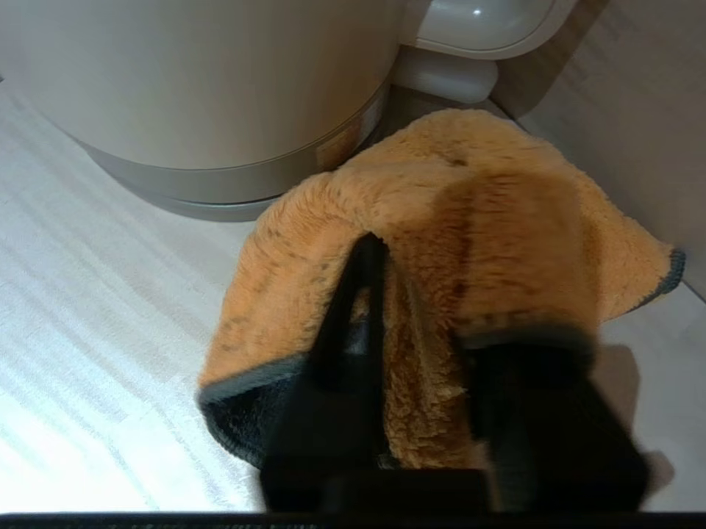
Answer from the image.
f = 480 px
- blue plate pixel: No blue plate visible
